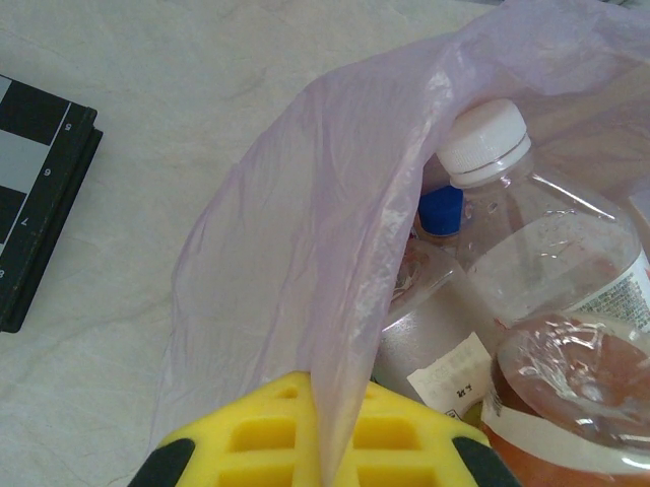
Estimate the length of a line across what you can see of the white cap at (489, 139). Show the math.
Physical size ≈ 3.2 cm
Edge pixels: (442, 164), (524, 122)
Size in the image = √((524 − 442)² + (164 − 122)²) = 92 px
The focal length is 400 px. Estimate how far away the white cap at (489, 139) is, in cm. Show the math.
Distance from the camera = focal length × physical size / size in the image = 400 × 3.2 / 92 = 13.9 cm
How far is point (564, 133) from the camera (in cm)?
17.4
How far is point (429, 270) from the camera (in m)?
0.166
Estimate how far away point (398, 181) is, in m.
0.081
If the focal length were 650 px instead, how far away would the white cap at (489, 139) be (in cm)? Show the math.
Distance from the camera = focal length × physical size / size in the image = 650 × 3.2 / 92 = 22.6 cm
